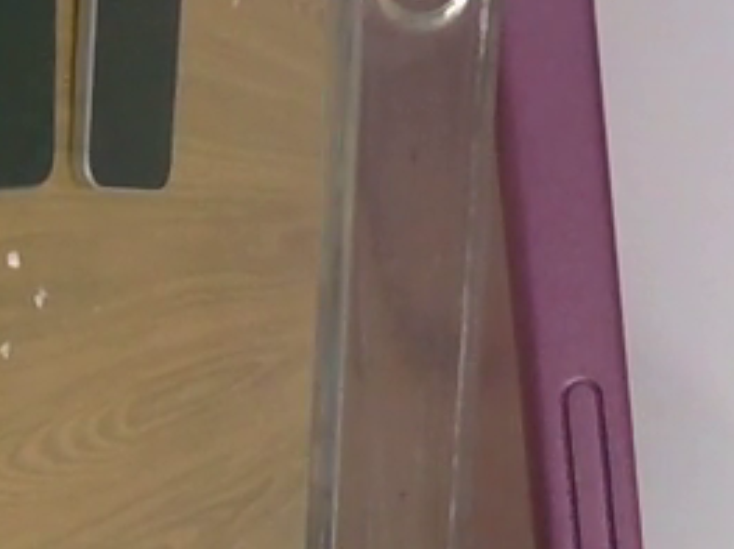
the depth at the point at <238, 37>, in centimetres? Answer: 55.6 centimetres
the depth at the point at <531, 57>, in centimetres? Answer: 9.1 centimetres
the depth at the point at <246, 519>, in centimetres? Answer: 61.3 centimetres
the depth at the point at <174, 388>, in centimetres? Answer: 51.3 centimetres
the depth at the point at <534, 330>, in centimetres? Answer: 9.0 centimetres
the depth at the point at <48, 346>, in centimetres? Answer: 40.6 centimetres
